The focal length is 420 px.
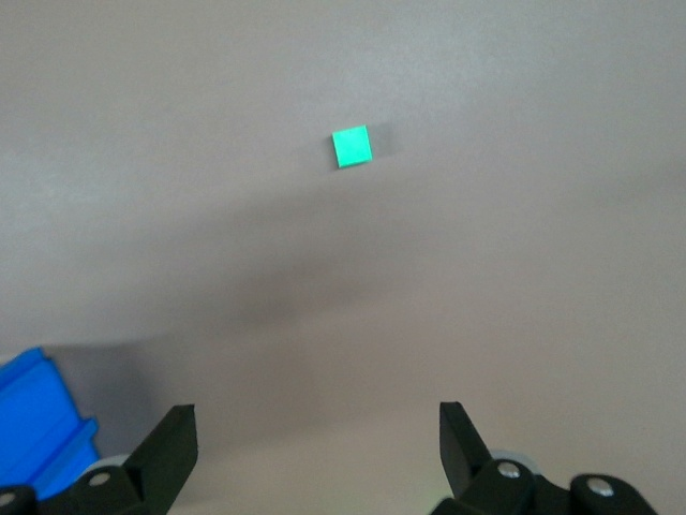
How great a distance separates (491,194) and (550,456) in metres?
0.380

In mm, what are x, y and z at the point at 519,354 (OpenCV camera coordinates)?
(220, 121, 523)

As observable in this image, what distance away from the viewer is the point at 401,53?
1.387ft

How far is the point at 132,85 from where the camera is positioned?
435 mm

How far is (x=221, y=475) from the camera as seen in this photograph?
58.6cm

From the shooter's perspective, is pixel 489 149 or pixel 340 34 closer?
pixel 340 34

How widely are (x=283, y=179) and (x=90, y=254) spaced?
251 mm

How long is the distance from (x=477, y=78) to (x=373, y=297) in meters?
0.266

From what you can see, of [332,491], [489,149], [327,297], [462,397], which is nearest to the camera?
[489,149]

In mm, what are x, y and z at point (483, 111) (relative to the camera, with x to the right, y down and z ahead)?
(147, -157, 438)

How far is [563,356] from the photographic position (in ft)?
1.717

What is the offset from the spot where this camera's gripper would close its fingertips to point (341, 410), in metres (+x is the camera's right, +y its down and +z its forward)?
(0.005, 0.141, 0.387)

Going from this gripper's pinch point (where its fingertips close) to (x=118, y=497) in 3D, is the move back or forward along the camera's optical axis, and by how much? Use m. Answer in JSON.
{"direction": "back", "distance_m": 0.068}

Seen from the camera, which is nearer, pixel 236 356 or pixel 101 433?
pixel 236 356

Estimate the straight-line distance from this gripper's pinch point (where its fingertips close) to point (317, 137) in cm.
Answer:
34.4

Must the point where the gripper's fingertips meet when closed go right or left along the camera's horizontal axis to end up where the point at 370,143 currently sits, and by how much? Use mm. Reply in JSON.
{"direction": "right", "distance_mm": 38}

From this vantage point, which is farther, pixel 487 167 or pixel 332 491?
pixel 332 491

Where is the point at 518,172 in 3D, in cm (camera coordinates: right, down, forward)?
(19.1, -9.6, 45.7)

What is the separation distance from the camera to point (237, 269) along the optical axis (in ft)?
1.624

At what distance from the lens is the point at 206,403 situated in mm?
550

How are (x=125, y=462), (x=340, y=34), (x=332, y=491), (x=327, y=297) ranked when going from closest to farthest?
1. (x=125, y=462)
2. (x=340, y=34)
3. (x=327, y=297)
4. (x=332, y=491)

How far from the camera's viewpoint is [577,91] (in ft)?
1.415

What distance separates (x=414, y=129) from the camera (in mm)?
445

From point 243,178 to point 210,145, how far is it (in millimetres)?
50

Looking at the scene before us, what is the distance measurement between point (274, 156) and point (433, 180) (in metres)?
0.178

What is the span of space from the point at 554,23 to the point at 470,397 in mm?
441

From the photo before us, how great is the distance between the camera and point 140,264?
494 millimetres
